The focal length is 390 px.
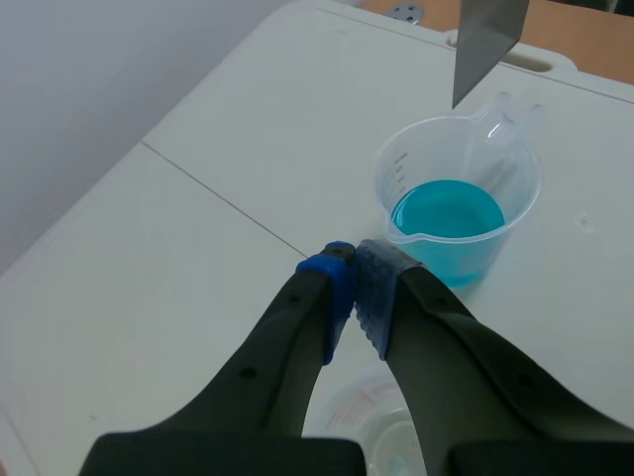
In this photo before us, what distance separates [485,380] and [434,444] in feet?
0.094

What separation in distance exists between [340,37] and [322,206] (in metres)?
0.215

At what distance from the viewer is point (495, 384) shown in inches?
2.58

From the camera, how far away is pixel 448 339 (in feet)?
0.262

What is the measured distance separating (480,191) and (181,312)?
254 millimetres

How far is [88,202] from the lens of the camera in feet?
1.349

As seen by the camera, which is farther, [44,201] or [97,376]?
[44,201]

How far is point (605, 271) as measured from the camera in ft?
0.843

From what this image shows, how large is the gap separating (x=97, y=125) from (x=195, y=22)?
201mm

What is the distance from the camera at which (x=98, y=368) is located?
12.65 inches

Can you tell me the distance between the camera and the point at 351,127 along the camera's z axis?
367 mm

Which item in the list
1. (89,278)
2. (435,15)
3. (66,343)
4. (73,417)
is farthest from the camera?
(435,15)

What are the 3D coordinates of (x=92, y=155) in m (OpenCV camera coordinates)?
(-0.311, -0.125, 0.528)

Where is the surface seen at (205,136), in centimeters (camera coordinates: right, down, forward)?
(-12.0, -11.6, 40.9)

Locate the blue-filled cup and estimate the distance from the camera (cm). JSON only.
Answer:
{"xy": [448, 223], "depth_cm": 28.6}

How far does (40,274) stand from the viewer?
383 millimetres

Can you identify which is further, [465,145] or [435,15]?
[435,15]

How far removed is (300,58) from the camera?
0.426 meters
